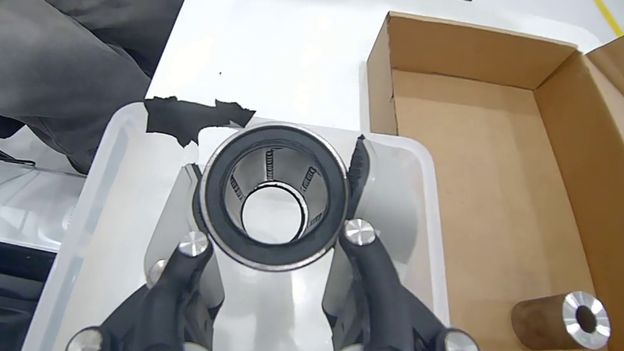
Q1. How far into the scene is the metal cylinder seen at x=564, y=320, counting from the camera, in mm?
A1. 193

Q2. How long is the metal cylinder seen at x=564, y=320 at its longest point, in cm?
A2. 6.3

